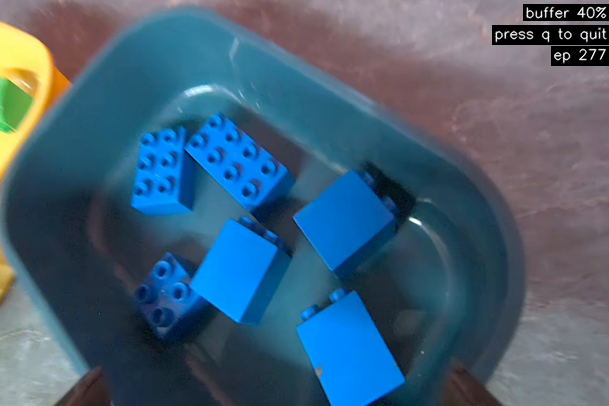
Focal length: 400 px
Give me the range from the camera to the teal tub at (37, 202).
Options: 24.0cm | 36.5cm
24.0cm
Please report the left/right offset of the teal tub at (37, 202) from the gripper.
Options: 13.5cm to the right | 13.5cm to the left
13.5cm to the left
